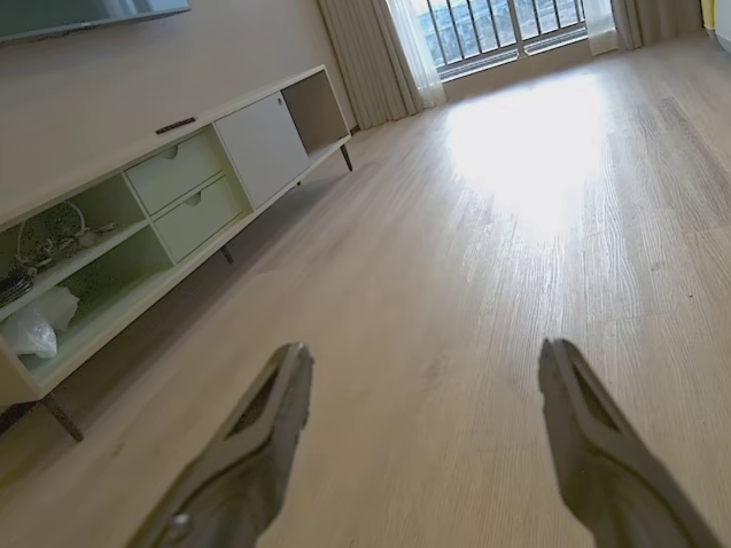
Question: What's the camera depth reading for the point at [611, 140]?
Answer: 1.81 meters

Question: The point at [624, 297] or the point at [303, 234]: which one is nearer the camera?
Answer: the point at [624, 297]

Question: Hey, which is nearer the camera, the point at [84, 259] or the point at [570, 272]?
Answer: the point at [570, 272]

